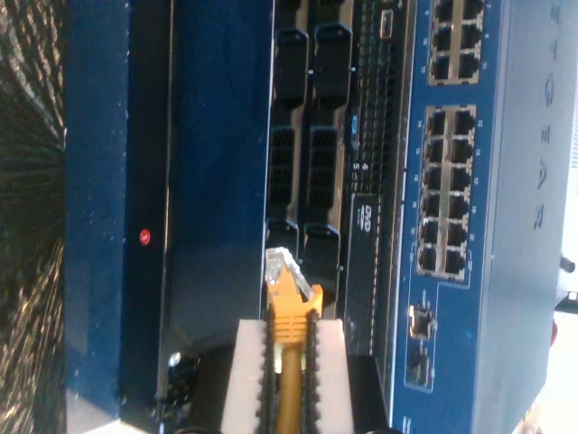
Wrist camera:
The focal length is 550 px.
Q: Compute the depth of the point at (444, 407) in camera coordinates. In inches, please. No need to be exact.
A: The camera is 12 in from the point at (444, 407).
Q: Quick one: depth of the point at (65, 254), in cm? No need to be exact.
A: Approximately 35 cm.
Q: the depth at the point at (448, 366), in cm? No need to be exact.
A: About 29 cm.
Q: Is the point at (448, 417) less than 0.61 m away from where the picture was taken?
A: yes
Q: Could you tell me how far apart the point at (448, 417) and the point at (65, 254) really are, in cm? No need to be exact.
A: About 25 cm.
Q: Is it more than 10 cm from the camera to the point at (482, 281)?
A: yes
